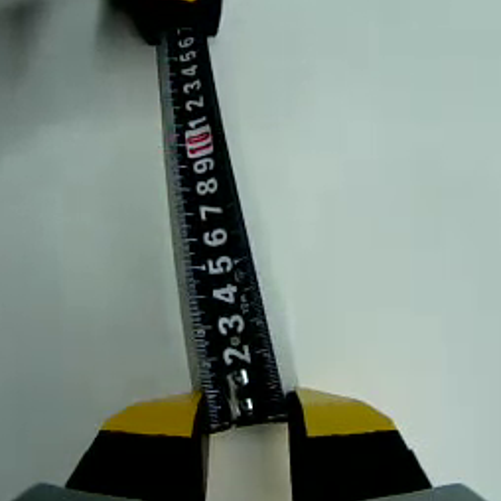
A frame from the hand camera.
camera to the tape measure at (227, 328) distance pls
approximately 0.123 metres

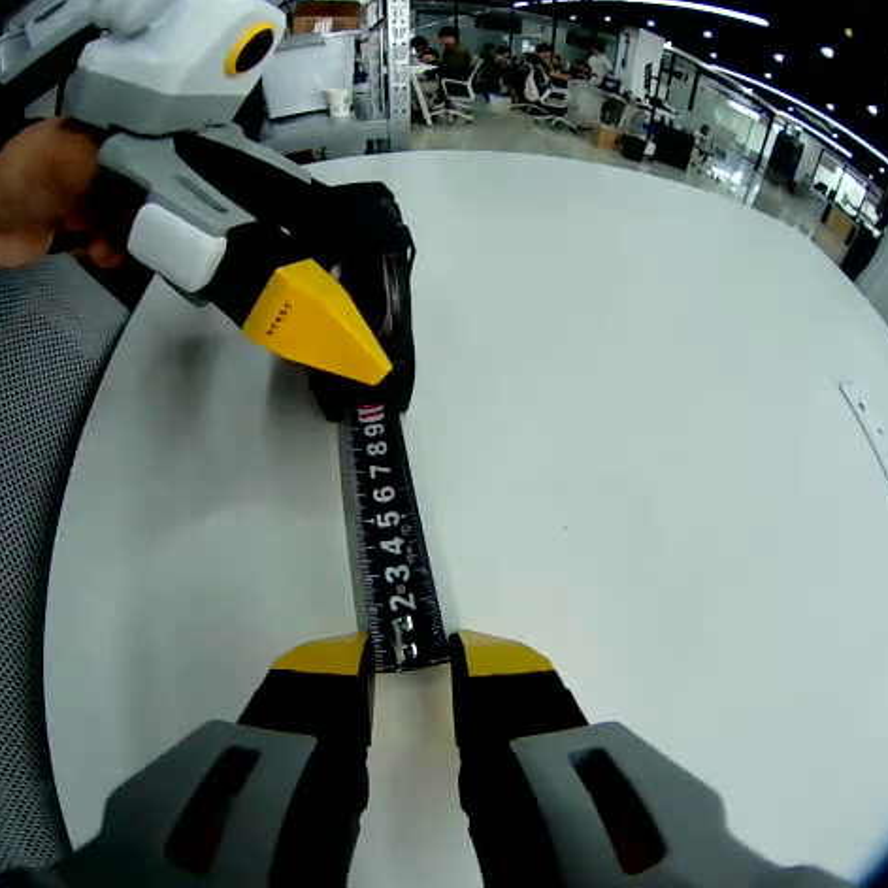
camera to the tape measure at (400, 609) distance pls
approximately 0.117 metres

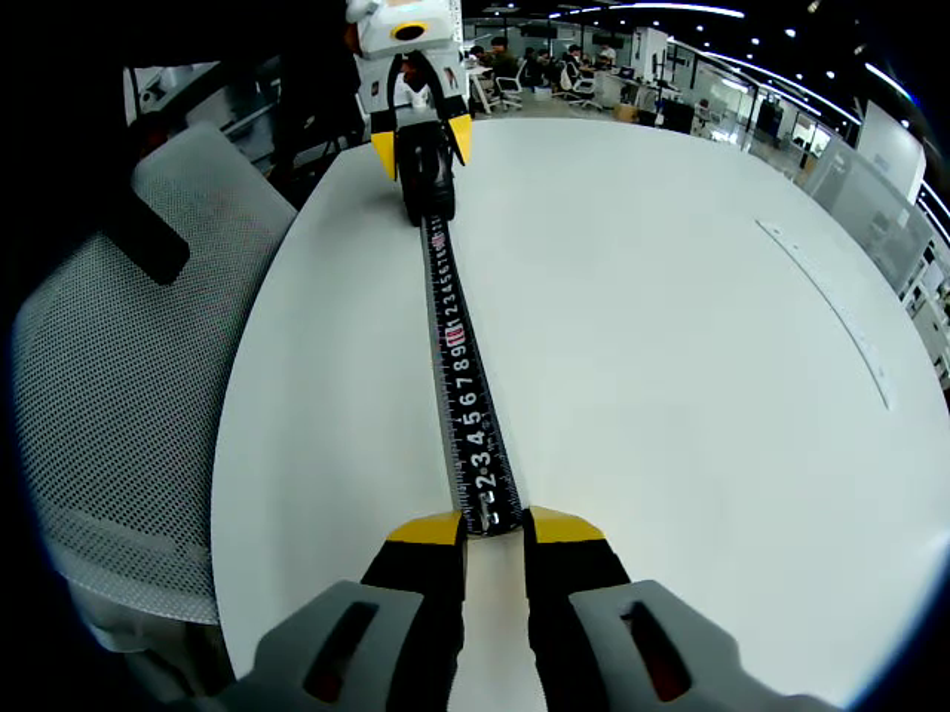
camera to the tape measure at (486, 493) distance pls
approximately 0.118 metres

